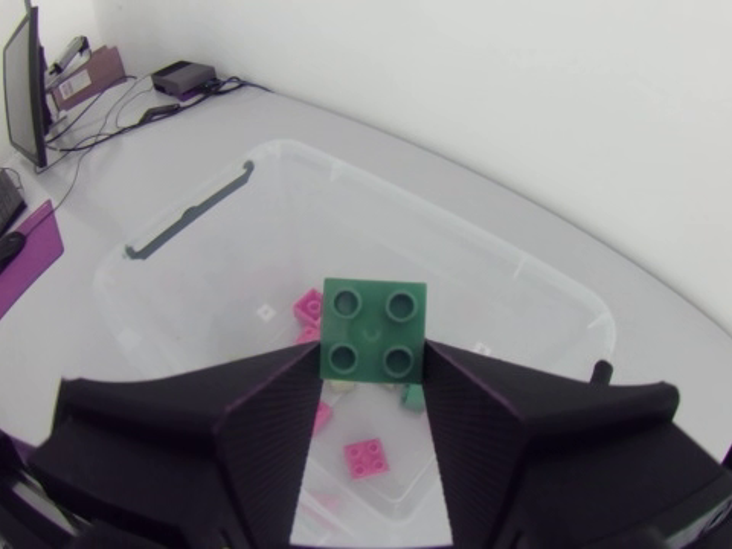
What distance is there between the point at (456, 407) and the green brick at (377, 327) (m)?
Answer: 0.038 meters
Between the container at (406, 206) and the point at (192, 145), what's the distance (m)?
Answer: 0.557 meters
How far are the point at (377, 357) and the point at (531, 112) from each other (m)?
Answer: 0.441 meters
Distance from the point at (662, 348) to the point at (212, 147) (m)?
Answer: 0.792 meters
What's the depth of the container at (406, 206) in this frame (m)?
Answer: 0.218 meters
